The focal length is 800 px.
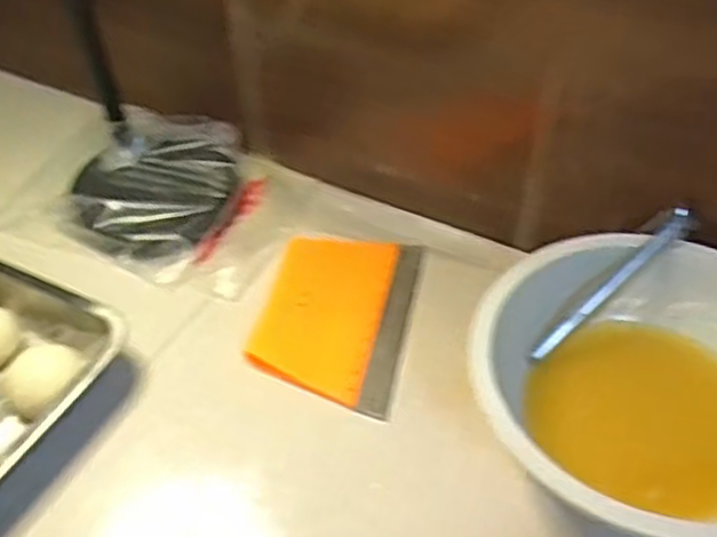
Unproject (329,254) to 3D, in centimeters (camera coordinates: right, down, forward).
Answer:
(-2.7, -1.3, 75.1)

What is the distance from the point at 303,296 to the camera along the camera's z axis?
710mm

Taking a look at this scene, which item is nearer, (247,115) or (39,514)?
(39,514)

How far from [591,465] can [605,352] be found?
0.088m

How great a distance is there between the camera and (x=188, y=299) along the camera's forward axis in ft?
2.377

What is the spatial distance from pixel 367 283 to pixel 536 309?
6.83 inches

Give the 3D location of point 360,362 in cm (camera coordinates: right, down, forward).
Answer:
(0.2, 8.0, 67.7)

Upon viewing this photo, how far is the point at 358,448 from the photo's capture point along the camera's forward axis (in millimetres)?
624

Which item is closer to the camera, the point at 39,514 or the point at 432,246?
the point at 39,514

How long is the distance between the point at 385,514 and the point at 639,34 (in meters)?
0.407

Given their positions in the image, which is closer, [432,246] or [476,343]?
[476,343]

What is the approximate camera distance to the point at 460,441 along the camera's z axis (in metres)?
0.616

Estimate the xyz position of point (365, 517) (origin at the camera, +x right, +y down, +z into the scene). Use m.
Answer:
(0.005, 0.182, 0.583)

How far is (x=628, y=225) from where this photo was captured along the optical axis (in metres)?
0.668

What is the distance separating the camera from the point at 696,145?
621mm

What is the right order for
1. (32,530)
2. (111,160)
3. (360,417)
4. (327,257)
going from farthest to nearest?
(111,160), (327,257), (360,417), (32,530)

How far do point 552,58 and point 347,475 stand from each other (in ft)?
1.206

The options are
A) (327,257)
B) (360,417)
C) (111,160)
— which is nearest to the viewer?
(360,417)

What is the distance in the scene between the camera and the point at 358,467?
613 millimetres

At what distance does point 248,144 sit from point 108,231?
0.598ft

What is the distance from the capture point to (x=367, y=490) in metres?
0.598

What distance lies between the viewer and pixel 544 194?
2.305 feet

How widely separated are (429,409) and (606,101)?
0.285 m
